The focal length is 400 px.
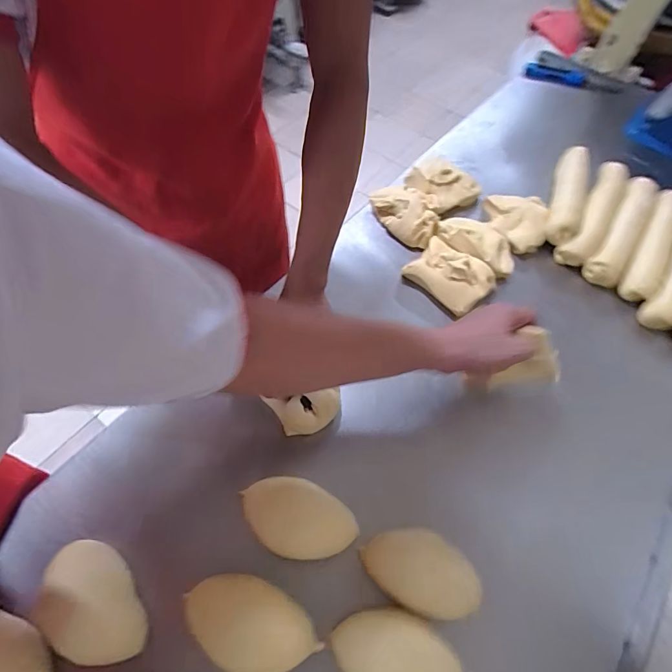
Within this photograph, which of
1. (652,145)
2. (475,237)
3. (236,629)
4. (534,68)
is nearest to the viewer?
(236,629)

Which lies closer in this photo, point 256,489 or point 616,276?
point 256,489

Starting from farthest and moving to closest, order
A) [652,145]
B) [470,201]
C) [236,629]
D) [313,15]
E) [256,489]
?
[652,145] > [470,201] > [313,15] > [256,489] > [236,629]

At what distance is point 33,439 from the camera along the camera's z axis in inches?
19.73

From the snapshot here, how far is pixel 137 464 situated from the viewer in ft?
1.66

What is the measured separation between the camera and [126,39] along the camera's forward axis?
35.1cm

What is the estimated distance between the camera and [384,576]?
0.43m

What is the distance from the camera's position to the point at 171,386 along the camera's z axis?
0.899 feet

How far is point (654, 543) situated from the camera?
48.0 centimetres

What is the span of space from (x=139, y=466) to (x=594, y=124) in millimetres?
1270

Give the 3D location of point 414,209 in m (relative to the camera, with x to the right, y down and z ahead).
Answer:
(0.136, -0.219, 0.700)

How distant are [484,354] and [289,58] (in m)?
2.59

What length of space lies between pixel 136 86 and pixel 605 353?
28.12 inches

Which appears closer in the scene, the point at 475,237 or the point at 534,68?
the point at 475,237

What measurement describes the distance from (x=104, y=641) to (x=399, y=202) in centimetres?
69.2

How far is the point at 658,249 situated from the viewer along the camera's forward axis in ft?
2.31

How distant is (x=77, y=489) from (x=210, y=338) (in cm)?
34.5

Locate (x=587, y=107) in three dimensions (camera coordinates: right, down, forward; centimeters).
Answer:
(64.7, -58.7, 103.9)

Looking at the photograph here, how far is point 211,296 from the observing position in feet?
0.91

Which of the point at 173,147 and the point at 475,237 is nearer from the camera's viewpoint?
the point at 173,147

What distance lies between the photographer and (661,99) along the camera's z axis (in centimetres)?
94.1

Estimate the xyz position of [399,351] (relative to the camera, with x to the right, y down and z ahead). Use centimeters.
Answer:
(6.4, 1.6, 41.2)

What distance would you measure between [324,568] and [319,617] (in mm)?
46
